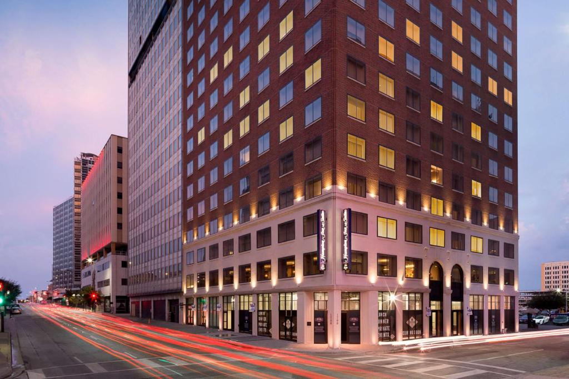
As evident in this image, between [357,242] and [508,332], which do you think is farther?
[508,332]

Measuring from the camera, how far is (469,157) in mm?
58562

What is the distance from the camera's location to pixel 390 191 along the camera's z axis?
4719 cm

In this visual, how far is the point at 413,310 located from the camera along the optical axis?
47.7 m

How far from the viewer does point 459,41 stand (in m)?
58.5

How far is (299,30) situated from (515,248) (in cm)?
4023

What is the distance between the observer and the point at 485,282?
5809 centimetres

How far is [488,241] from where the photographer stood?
60.0m

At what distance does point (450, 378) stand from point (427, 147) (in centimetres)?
3202

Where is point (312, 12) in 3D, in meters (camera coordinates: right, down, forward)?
(2.54, -16.40, 45.94)

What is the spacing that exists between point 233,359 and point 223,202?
33.4m

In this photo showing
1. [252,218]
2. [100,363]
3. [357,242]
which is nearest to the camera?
[100,363]

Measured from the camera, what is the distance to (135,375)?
25.0 meters

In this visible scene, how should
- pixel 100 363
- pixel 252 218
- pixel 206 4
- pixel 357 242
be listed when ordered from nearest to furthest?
pixel 100 363
pixel 357 242
pixel 252 218
pixel 206 4

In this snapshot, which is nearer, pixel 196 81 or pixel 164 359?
pixel 164 359

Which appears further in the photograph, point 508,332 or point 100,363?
point 508,332

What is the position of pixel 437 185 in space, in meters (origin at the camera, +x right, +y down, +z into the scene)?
(16.31, -0.42, 53.09)

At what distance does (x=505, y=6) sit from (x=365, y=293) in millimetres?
47752

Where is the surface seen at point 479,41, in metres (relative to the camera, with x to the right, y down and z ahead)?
(24.49, -18.53, 62.25)

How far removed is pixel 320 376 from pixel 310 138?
25.1 meters

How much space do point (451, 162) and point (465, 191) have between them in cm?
437

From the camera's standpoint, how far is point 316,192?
145ft

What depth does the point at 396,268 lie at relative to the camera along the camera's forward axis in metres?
46.1
